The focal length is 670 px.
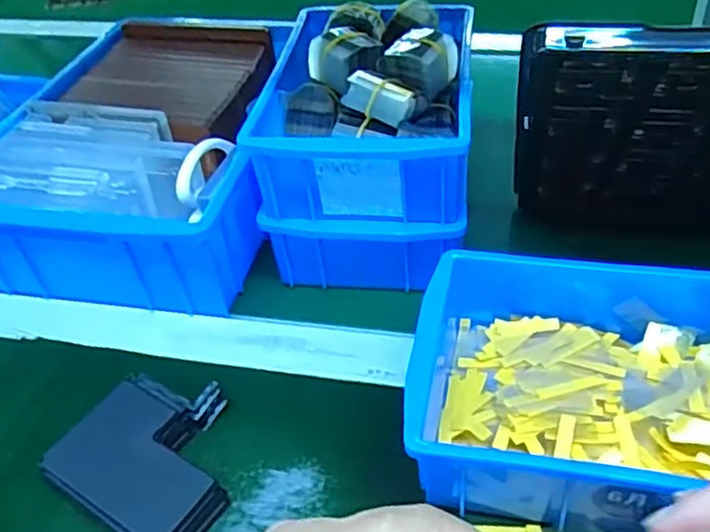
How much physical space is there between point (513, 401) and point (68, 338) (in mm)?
289

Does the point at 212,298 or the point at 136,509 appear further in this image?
the point at 212,298

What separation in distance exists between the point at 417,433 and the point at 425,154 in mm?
158

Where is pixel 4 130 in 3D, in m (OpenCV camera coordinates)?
(-0.260, -0.101, 0.511)

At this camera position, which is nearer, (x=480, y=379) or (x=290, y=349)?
(x=480, y=379)

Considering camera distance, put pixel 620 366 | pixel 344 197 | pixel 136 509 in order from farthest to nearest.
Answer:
pixel 344 197 → pixel 620 366 → pixel 136 509

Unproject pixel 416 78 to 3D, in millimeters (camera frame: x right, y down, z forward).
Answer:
(39, -118, 424)

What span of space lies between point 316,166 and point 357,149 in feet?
0.092

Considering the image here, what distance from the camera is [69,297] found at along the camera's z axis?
0.477 metres

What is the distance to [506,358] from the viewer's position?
376 mm

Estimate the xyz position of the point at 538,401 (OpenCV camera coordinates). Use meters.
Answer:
(0.095, 0.070, 0.345)

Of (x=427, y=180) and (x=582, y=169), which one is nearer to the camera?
(x=427, y=180)

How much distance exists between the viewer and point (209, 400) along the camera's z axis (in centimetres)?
38.3

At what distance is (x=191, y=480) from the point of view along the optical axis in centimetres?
34.0

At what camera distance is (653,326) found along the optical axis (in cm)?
37.5

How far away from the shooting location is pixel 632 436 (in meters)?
0.330

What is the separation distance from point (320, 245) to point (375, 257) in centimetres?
3.7

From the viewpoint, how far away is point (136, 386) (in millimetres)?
390

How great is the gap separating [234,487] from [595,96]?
273 mm

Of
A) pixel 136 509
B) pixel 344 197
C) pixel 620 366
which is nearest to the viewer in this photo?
pixel 136 509

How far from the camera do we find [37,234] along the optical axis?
435 mm

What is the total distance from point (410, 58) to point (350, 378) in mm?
205

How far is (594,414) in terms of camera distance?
34.1 centimetres
